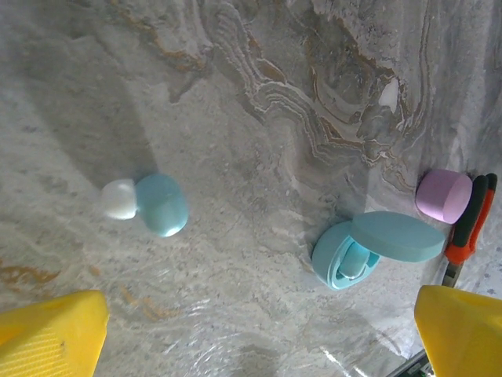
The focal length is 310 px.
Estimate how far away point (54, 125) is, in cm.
8.2
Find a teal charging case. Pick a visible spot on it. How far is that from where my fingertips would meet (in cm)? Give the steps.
Where the fingertips would meet: at (259, 304), depth ≈ 9.3 cm
Teal charging case: at (347, 253), depth ≈ 17.1 cm
Forward = object depth − fingertip depth = 17.1 − 9.3 = 7.8 cm
Right of the fingertips ≈ 5.1 cm
Down from the fingertips ≈ 0.1 cm
Total distance = √(forward² + right² + down²) = √(7.8² + 5.1² + 0.1²) = 9.3 cm
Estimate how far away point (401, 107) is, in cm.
19.2
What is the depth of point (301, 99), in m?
0.136
